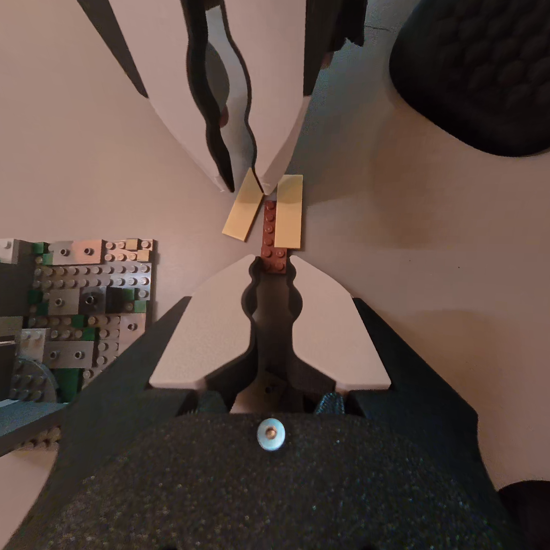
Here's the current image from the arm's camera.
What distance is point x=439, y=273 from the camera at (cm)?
around 14.1 centimetres
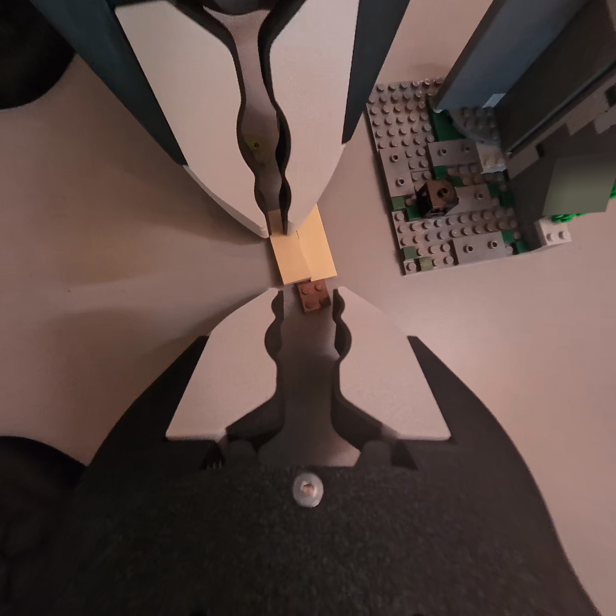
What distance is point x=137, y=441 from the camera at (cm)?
around 6.1 centimetres
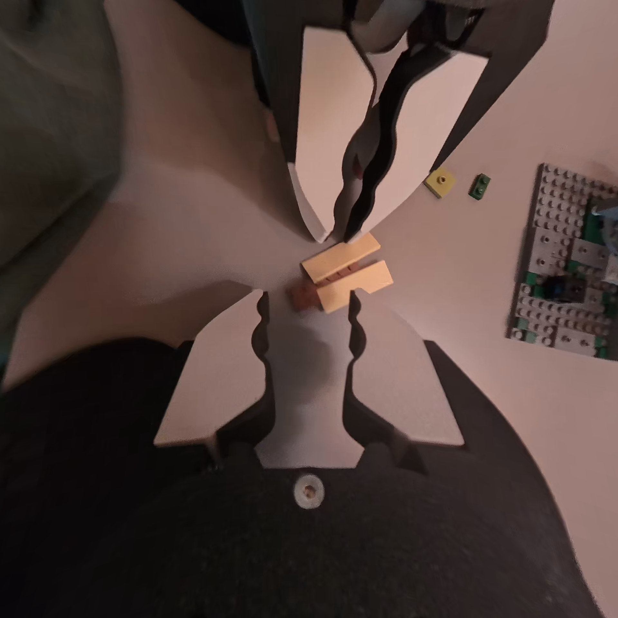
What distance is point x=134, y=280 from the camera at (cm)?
around 15.0 centimetres
